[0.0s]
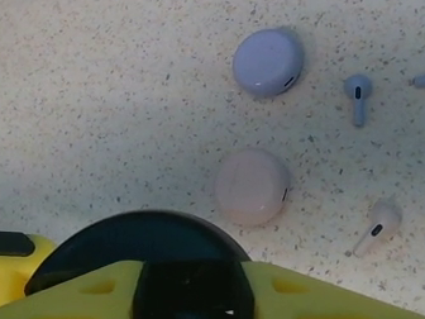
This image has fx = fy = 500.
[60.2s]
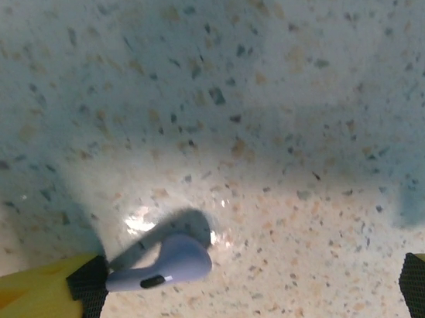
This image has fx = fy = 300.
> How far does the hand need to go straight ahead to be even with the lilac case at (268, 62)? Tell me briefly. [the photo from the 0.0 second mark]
Roughly 9.7 inches.
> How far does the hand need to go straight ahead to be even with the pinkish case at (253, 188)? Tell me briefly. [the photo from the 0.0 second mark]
Around 7.2 inches to go.
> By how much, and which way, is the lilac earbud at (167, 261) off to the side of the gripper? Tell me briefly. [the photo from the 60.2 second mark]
Close to 1.0 inches to the left.
